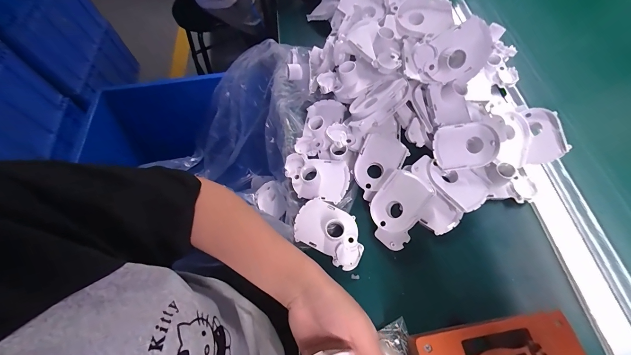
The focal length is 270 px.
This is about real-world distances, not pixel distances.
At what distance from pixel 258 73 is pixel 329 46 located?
24.0 cm

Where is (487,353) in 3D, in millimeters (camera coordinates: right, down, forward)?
(172, 176, 273)

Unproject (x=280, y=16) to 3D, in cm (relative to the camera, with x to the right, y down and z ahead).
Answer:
(-8.3, -38.2, 64.8)

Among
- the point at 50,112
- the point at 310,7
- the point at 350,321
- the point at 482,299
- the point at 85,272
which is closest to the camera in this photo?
the point at 85,272

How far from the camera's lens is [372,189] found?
403 millimetres

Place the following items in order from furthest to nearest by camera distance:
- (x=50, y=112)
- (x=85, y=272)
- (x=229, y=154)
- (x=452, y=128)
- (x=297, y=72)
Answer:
(x=50, y=112), (x=229, y=154), (x=297, y=72), (x=452, y=128), (x=85, y=272)

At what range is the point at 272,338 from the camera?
1.461ft

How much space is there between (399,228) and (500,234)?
0.147 meters

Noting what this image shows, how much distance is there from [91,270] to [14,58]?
1.158 metres

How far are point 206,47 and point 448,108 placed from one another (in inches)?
52.91

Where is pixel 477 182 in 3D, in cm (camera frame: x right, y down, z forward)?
(23.0, 0.7, 38.9)

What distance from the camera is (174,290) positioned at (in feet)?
0.837

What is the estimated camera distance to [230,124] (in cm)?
76.6

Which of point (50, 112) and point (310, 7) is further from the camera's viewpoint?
point (50, 112)

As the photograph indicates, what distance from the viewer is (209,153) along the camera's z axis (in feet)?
2.631

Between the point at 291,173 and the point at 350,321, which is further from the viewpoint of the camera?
the point at 291,173

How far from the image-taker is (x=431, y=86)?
0.404 meters

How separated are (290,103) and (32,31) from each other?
1028 mm

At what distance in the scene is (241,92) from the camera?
647 mm

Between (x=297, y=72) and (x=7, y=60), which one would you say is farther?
(x=7, y=60)

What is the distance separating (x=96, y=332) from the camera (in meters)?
0.182

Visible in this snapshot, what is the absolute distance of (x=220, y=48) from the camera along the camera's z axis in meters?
1.368

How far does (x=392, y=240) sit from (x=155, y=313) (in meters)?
0.276
